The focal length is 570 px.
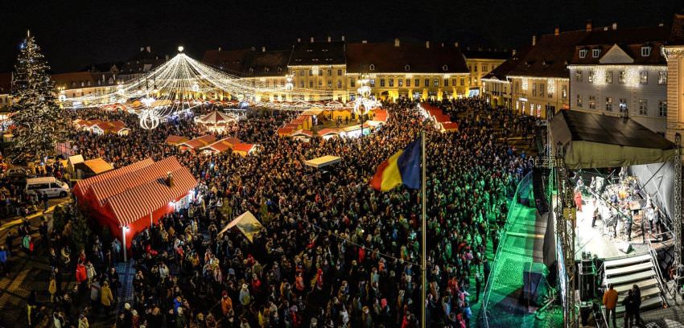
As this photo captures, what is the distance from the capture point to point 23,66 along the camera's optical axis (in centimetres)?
3381

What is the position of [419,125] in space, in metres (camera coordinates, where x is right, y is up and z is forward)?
(4.91, 2.47, 35.84)

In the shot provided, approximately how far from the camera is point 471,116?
141 feet

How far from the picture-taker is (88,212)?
17.7m

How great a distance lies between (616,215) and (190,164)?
19.6 metres

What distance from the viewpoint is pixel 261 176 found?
2386 cm

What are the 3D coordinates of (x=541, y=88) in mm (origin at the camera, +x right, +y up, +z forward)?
(15727, 5941, 44750)

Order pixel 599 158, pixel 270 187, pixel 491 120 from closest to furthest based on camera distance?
pixel 599 158, pixel 270 187, pixel 491 120

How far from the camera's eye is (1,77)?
7875 cm

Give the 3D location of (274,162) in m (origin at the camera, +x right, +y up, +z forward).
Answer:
(-3.24, 0.06, 26.97)

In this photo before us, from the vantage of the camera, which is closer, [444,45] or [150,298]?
[150,298]

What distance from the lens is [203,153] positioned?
30859 mm

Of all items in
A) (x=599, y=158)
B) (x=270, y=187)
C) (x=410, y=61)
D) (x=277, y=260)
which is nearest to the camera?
(x=599, y=158)

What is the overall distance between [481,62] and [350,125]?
44.6 meters

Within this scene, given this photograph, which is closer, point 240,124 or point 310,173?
point 310,173

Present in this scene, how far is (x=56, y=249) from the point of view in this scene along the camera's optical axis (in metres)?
16.2

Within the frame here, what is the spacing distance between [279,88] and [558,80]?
4007 centimetres

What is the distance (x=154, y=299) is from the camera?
12.9 metres

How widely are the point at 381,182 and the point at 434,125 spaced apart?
85.0 ft

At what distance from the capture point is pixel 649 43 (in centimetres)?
3062

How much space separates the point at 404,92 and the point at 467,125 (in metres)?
32.8

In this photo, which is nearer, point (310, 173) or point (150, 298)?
point (150, 298)

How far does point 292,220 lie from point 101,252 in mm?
5477
